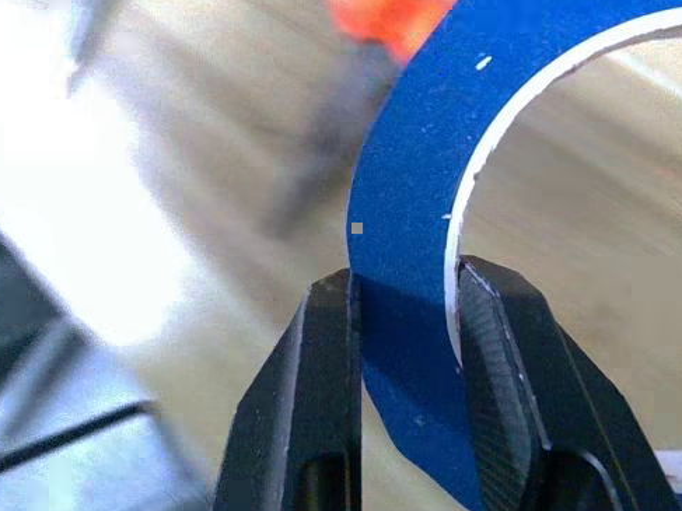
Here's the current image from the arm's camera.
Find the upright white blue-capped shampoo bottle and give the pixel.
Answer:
Not found
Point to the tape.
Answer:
(406, 163)
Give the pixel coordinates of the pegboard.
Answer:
Not in the image
